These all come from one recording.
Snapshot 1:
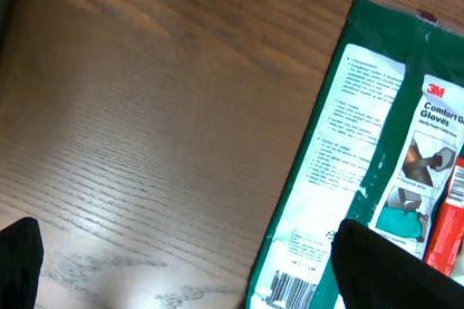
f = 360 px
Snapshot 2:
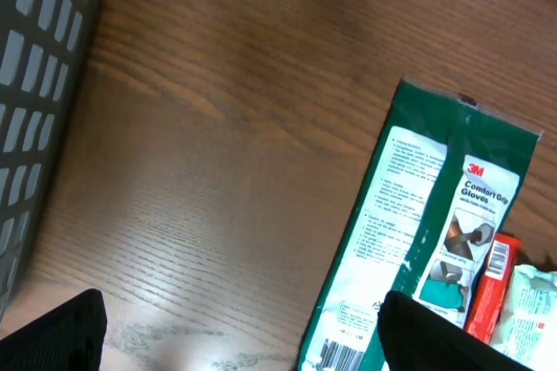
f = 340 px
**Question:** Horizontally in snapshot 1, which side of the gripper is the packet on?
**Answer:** right

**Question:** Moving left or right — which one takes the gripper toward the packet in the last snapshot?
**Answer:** right

